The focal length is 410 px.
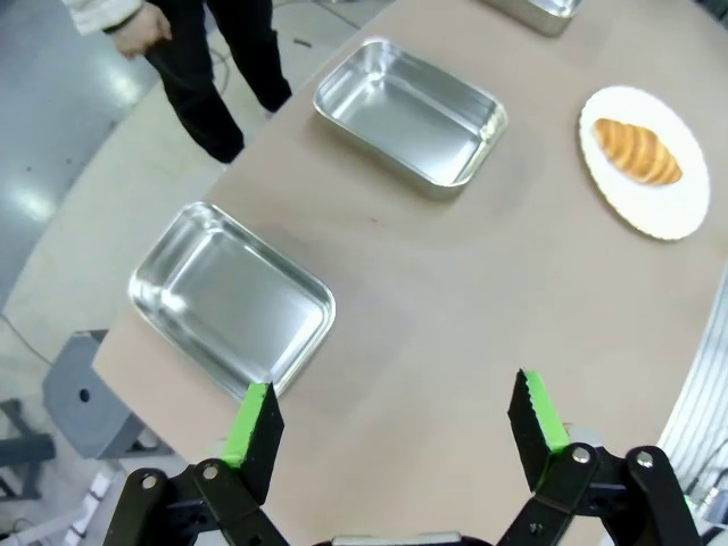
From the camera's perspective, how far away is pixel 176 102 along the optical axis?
981 mm

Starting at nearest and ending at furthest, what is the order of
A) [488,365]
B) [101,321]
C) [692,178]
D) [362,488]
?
[362,488], [488,365], [692,178], [101,321]

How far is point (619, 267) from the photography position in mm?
417

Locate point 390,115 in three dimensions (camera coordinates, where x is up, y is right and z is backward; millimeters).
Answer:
(187, 31, -446)

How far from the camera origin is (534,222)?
1.402ft

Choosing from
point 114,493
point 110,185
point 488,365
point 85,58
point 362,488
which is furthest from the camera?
point 85,58

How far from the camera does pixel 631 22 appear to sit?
1.656ft

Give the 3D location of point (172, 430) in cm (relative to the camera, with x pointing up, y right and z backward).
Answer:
(-15.8, -20.0, -38.0)

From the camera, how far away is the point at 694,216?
418mm

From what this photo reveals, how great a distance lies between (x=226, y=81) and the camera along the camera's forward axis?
1457 millimetres

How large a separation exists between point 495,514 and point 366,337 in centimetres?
23.2

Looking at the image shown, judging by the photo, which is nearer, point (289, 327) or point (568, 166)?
point (289, 327)

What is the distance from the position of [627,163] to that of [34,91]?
2.46m

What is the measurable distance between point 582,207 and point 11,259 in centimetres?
199.5

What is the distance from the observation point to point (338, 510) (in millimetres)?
365

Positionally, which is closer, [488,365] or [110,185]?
[488,365]

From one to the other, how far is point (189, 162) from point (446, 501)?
55.95 inches

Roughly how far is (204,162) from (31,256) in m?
0.88

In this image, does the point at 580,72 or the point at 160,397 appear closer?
the point at 160,397

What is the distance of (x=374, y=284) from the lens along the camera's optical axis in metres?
0.41

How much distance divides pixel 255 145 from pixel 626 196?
1.460ft

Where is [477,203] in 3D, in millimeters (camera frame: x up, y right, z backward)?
(82, 123, -431)

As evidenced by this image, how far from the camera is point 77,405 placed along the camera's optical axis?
31.33 inches
